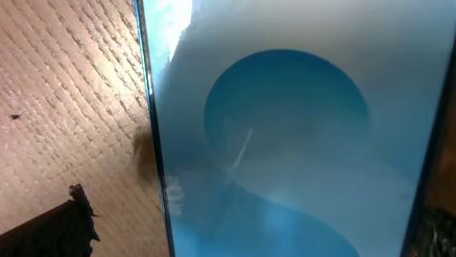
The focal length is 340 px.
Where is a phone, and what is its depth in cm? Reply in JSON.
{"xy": [305, 15], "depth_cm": 8.1}
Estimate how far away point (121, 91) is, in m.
0.102
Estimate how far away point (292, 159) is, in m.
0.098
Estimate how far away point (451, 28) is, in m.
0.077
